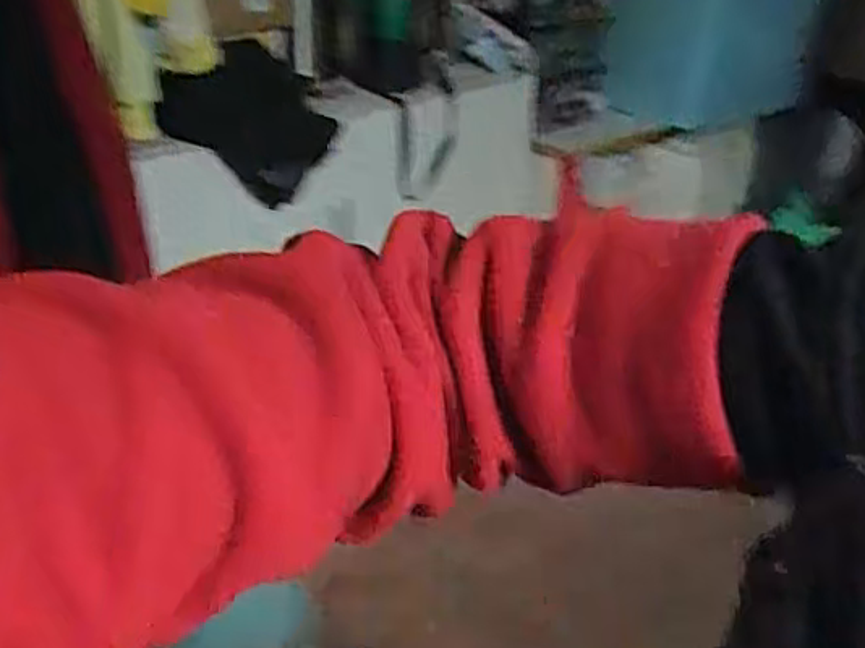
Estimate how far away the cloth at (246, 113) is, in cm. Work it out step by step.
Endpoints: (161, 71), (304, 176)
Actual size ≈ 29.7 cm
Size in the image = sqrt((304 - 161)^2 + (176 - 71)^2) = 177 px
Focal length ≈ 910 px
Depth = focal length * actual size / size in the image = 910 * 29.7 / 177 = 152.7 cm
